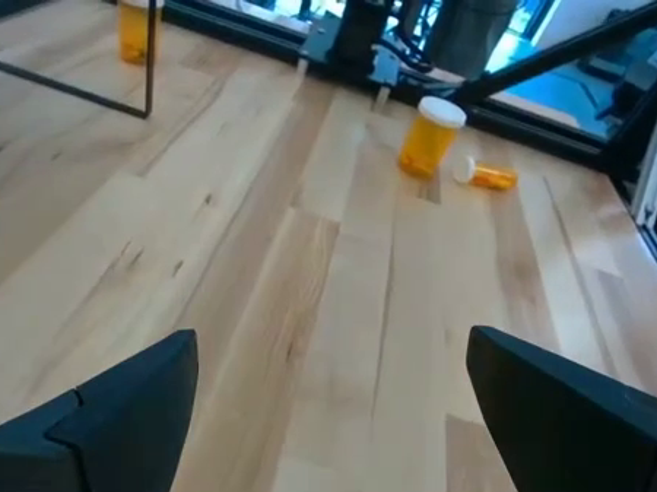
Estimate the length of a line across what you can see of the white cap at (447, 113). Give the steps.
Real size ≈ 4.4 cm
Edge pixels: (419, 104), (464, 119)
Size in pixels = sqrt((464 - 419)^2 + (119 - 104)^2) = 47 px
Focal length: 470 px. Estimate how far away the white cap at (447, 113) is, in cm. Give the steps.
Distance from the camera = focal length * real size / size in pixels = 470 * 4.4 / 47 = 44.0 cm
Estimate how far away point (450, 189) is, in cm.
46.9
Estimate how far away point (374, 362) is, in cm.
28.7
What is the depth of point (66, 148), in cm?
36.2
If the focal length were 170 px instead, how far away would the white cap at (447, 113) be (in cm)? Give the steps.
Distance from the camera = focal length * real size / size in pixels = 170 * 4.4 / 47 = 15.9 cm
